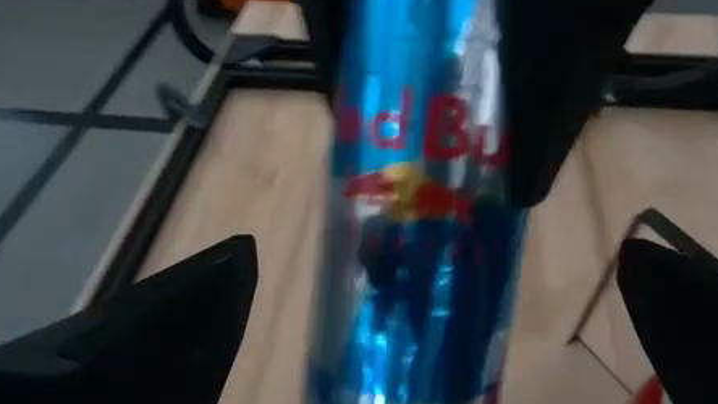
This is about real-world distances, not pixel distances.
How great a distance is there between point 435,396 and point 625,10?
0.295 feet

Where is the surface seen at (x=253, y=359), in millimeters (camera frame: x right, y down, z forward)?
(-78, 117, 404)

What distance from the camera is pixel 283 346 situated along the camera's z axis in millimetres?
408

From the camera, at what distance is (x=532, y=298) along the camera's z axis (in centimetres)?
41.1

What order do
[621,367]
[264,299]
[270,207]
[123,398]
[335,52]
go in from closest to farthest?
[123,398]
[335,52]
[621,367]
[264,299]
[270,207]

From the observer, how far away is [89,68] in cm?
211.0

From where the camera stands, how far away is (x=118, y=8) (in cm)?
238.2

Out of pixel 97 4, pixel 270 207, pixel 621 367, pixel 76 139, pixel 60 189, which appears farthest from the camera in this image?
pixel 97 4

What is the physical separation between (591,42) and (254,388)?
1.173 ft

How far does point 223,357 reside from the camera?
0.09 m

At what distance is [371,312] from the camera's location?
0.12 m

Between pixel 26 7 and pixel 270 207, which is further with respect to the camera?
pixel 26 7

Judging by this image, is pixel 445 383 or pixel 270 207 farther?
pixel 270 207

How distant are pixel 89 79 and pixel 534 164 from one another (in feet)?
7.43

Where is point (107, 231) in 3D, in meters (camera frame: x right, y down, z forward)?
(-0.726, 0.085, 1.577)

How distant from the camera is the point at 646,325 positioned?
9.6cm

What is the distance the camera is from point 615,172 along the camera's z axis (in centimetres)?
48.2

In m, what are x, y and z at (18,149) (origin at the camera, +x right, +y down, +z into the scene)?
(-1.149, -0.181, 1.839)

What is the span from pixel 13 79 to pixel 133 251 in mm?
2058

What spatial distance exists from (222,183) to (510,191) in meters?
0.44

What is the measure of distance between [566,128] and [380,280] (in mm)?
51

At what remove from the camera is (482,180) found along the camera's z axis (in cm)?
11.1
